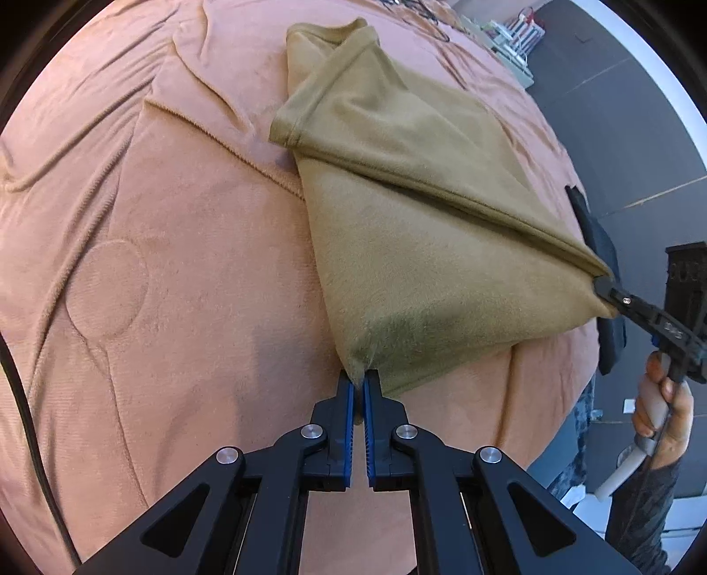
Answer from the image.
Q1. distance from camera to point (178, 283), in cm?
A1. 11.0

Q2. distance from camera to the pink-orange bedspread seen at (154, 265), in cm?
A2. 10.5

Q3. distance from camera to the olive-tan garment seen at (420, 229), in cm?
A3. 13.5

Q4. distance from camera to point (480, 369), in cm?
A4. 18.0

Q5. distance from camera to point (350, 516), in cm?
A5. 11.8

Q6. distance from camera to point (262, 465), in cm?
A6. 6.4

